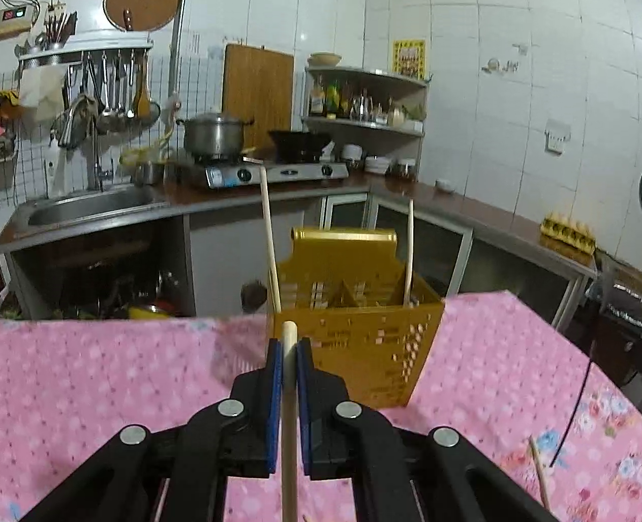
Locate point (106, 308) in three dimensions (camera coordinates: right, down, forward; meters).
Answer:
(-0.850, 0.184, 1.032)

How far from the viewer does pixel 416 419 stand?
0.948ft

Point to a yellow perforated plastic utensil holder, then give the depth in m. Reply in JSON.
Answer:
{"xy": [369, 348], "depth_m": 0.261}

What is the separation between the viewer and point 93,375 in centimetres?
26.9

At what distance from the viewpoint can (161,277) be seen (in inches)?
47.08

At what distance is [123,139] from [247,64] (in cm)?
73.5

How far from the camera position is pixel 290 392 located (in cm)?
11.1

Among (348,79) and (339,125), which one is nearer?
(348,79)

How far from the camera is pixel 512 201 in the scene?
4.896 ft

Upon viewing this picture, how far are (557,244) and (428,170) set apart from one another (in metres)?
0.97

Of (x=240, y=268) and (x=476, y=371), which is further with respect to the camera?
(x=240, y=268)

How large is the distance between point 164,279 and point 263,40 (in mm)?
1331

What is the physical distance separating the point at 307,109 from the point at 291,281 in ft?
5.68

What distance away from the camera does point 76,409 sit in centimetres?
21.9

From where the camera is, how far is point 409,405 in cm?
30.9

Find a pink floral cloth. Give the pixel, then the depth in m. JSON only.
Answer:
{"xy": [60, 380], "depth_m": 0.244}

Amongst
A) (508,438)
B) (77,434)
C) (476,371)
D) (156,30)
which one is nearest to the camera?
(77,434)

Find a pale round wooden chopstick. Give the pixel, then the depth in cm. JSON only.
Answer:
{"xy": [289, 481], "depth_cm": 9.7}

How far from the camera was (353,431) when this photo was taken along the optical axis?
6.9 cm

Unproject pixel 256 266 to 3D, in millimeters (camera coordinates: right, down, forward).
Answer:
(-260, 23, 1254)
